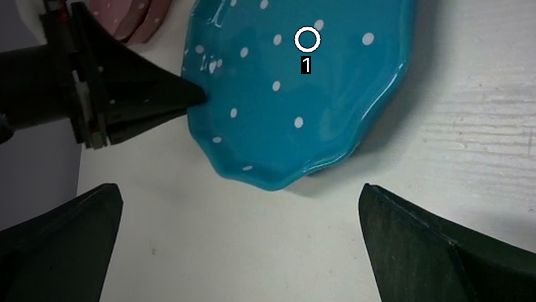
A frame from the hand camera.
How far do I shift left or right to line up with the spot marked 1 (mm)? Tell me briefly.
Relative to the jaws, the side-to-side position of the spot marked 1 is 43 mm right.
